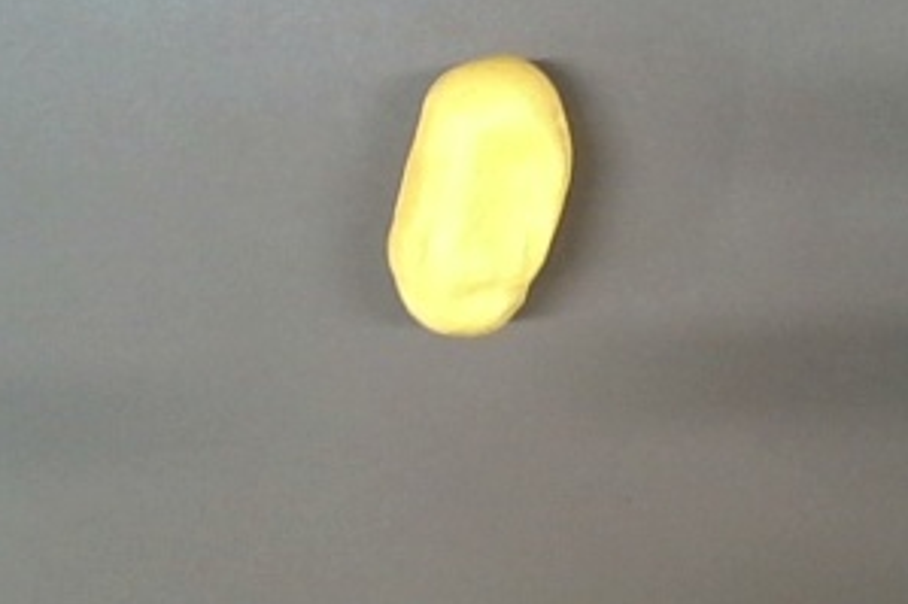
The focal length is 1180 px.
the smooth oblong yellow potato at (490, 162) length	3.6 inches.
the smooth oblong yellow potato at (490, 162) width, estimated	2.0 inches.
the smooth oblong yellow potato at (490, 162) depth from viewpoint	14.4 inches.
